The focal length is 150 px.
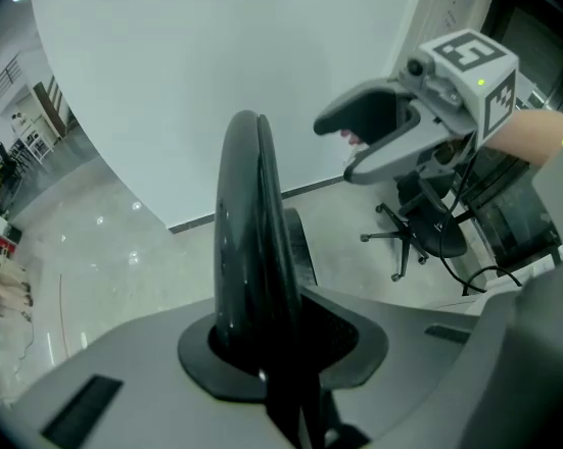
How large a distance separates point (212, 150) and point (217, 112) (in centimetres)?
18.3

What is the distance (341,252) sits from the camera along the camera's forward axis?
3.706 feet

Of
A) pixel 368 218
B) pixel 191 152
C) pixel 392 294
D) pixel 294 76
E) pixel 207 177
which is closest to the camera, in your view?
pixel 294 76

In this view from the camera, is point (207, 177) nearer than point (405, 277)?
Yes

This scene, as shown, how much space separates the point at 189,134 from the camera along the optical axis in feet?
1.66

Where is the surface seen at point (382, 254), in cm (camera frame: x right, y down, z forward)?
(83.3, 25.9, 114.9)

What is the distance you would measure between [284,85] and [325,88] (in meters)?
0.22

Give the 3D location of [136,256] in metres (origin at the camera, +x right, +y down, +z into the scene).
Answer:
(-1.089, 0.266, 0.896)

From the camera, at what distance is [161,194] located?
691mm

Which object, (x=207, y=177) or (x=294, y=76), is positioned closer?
(x=294, y=76)

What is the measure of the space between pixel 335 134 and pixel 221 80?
74.1 cm

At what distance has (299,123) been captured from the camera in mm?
694

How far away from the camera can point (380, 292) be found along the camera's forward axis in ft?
3.34

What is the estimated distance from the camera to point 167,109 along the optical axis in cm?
38.0

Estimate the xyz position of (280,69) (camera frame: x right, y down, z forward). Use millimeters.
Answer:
(1, -582, 421)

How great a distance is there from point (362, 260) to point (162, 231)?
1.55 meters

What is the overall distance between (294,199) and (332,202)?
13.48 inches

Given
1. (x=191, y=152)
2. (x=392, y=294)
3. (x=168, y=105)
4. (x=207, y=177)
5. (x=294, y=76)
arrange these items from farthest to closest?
(x=392, y=294)
(x=207, y=177)
(x=191, y=152)
(x=294, y=76)
(x=168, y=105)

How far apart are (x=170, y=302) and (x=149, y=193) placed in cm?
70.1

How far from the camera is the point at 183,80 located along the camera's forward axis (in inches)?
12.73

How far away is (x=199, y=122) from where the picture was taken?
487 mm

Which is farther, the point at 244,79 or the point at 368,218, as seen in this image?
the point at 368,218

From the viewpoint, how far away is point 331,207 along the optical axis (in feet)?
4.24
